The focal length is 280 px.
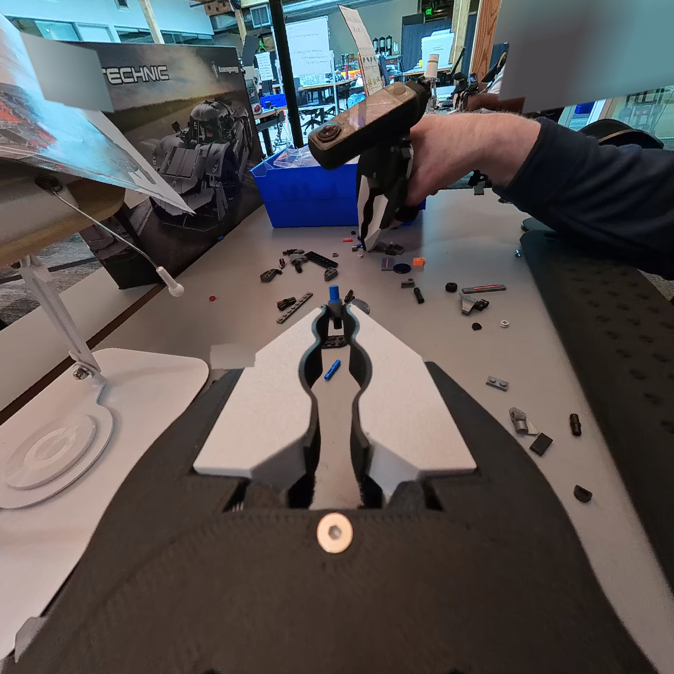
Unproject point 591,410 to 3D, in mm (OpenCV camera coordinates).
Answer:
(193, 56, 215)

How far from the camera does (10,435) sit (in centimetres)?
24.9

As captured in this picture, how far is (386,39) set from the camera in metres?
4.979

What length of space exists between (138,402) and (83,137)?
0.212m

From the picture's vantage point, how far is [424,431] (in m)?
0.072

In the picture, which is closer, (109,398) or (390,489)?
(390,489)

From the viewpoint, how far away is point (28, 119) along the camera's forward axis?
0.546 ft

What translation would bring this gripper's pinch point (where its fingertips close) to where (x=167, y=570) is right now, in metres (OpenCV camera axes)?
(-0.027, 0.052, -0.107)

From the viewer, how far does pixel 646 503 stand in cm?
16.1

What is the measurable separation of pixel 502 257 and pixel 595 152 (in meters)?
0.131

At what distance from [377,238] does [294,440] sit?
372mm

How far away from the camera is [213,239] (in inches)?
20.64

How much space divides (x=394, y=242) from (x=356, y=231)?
0.266ft

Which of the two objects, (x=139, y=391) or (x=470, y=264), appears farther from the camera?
(x=470, y=264)

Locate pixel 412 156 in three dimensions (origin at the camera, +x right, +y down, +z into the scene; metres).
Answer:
(0.082, -0.194, 0.305)

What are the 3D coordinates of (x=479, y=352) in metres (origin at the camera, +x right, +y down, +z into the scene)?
(0.135, 0.015, 0.268)

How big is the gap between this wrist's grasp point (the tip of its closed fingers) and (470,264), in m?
0.303

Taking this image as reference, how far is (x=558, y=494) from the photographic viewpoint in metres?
0.177

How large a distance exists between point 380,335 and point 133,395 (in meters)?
0.272

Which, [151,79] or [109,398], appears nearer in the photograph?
[109,398]

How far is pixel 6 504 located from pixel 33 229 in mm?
194

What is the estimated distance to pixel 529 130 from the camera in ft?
0.981

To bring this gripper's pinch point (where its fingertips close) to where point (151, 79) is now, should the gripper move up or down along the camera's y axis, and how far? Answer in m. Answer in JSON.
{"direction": "up", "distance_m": 0.328}

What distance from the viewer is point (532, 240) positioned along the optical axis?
383 mm

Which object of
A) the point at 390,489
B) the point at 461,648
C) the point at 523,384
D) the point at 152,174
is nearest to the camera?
the point at 461,648

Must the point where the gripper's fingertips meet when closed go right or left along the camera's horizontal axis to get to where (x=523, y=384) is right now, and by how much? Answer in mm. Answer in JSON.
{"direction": "right", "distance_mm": 156}

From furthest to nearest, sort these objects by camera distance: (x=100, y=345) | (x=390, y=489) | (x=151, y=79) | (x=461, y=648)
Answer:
(x=151, y=79), (x=100, y=345), (x=390, y=489), (x=461, y=648)
